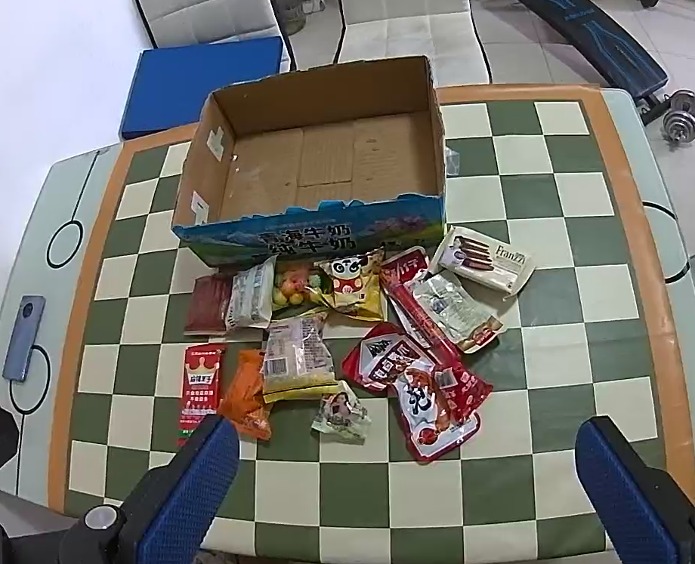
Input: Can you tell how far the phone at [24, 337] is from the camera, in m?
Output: Maybe 0.678 metres.
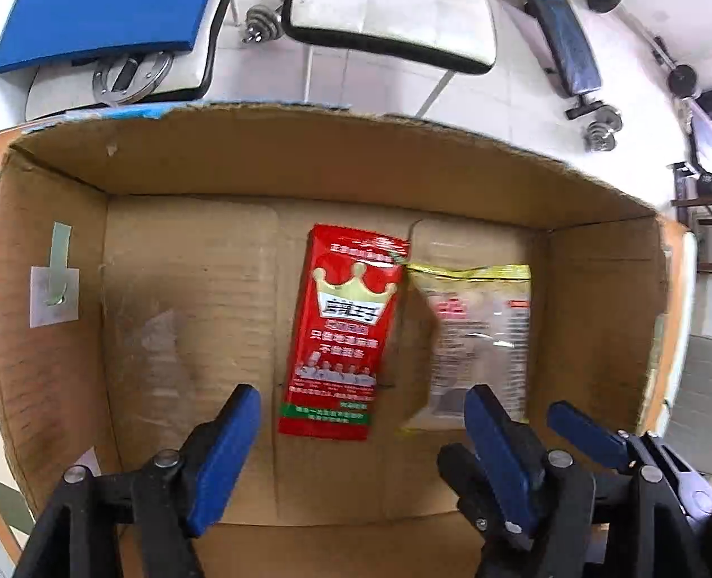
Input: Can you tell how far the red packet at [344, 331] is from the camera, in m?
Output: Maybe 0.204 metres.
